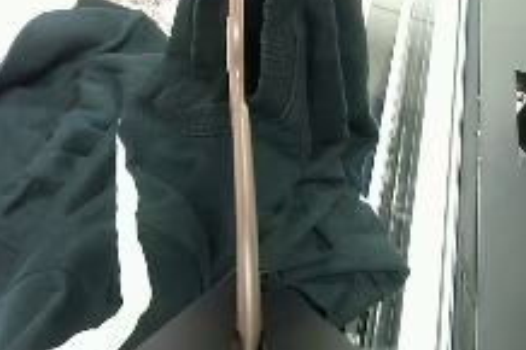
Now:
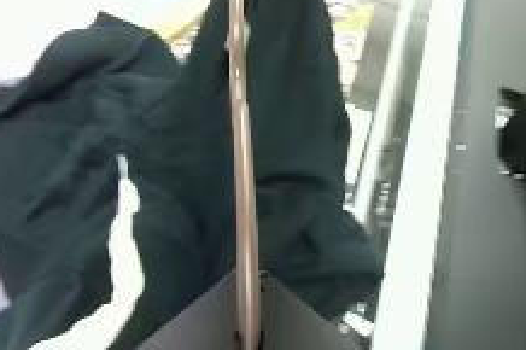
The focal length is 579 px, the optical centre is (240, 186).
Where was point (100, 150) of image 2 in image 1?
[87, 137]
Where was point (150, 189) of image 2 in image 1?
[146, 177]
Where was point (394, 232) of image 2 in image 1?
[412, 226]
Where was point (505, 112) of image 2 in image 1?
[521, 97]
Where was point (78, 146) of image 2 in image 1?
[63, 132]
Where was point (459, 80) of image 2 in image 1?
[471, 66]
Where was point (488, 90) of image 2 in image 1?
[502, 76]
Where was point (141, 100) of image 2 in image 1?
[132, 83]
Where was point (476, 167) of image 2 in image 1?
[496, 155]
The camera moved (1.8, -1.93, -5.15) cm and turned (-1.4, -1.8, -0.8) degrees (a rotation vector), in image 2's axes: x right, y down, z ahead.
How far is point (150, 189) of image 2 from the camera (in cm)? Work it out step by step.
In image 1: (146, 177)
Lens distortion: small
Without the rotation = (146, 177) rotated by (1.4, 1.8, 0.8) degrees = (165, 162)
Disparity in y = 162 - 189 = -27 px
Pixels from centre = 162 - 186 = -24 px
Depth = (focal length · move down - pixels from centre · move ahead) / disparity = (579 · (-1.93) - (-24) · (-5.15)) / (-27) = (-1117.47 - 123.6) / (-27) = -1241.07 / (-27) = 46.0 cm
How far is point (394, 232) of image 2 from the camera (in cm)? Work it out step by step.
In image 1: (412, 226)
Lens distortion: small
Without the rotation = (412, 226) rotated by (1.4, 1.8, 0.8) degrees = (431, 215)
Disparity in x = 431 - 394 = 37 px
Pixels from centre = 431 - 240 = 191 px
Depth = (focal length · move right - pixels from centre · move ahead) / disparity = (579 · 1.8 - 191 · (-5.15)) / 37 = (1042.2 - (-983.65)) / 37 = 2025.85 / 37 = 54.8 cm
